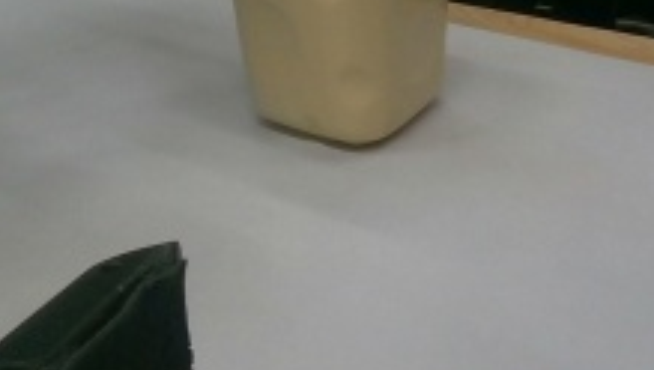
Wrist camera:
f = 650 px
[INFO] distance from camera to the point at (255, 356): 8.3 in
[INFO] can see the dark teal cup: no
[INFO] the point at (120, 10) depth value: 20.6 in
